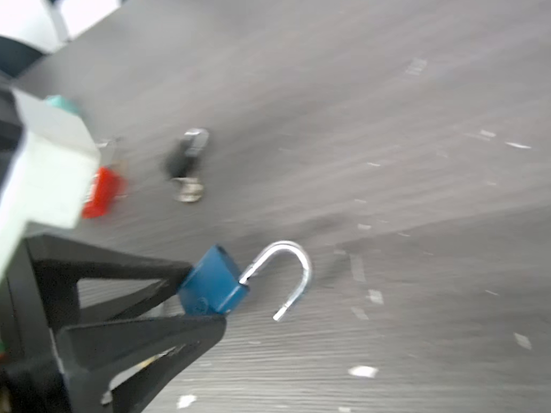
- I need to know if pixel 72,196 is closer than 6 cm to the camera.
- no
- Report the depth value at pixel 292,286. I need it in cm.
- 23.8 cm
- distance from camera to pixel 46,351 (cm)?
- 13.7 cm
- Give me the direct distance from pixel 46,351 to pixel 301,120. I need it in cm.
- 21.6 cm
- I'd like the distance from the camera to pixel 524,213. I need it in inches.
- 6.8 in
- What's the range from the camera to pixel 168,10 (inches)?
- 19.5 in
